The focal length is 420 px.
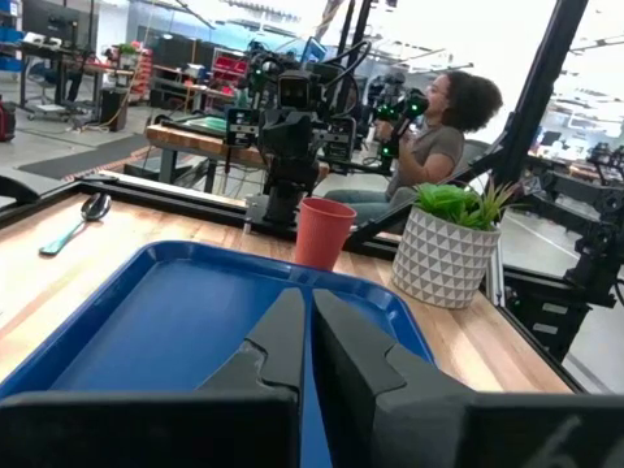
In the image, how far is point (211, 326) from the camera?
43.2 centimetres

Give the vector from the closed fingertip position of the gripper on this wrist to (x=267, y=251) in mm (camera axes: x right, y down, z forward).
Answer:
(-73, 8, 552)

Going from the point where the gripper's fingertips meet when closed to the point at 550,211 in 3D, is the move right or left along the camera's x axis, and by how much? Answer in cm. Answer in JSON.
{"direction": "right", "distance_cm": 47.7}

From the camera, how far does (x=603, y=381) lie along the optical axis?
2.44 m

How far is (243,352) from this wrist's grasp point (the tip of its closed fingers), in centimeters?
4.1

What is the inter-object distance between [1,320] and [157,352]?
14.1 cm

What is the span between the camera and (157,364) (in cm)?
35.5

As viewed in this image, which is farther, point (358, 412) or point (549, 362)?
point (549, 362)

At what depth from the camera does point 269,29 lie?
4.79 meters

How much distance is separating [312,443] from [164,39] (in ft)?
17.86

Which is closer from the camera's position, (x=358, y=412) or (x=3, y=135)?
(x=358, y=412)

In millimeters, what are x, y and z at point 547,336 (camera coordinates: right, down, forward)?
(431, 188, 802)

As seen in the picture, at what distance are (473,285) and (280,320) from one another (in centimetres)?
59.0

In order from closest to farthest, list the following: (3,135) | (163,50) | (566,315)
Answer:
(566,315) → (3,135) → (163,50)

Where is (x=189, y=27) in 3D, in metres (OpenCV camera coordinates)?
(-1.437, -2.402, 4.803)

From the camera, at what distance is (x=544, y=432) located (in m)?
0.04

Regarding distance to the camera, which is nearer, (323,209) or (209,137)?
(323,209)

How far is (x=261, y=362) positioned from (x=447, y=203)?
58.5 centimetres

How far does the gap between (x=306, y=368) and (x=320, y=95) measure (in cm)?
38.5

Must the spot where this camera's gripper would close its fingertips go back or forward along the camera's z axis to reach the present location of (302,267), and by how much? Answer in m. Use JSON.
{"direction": "forward", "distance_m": 0.476}

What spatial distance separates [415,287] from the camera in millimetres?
629

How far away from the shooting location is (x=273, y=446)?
36mm

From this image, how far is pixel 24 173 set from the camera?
124.32 inches

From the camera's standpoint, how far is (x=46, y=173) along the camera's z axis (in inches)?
128.96

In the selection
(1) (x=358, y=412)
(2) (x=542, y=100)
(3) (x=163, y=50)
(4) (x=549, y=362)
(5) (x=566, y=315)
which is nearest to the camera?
(1) (x=358, y=412)

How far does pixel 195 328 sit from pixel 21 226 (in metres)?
0.31

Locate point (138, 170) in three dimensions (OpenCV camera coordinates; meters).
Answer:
(-0.964, -0.350, 2.264)
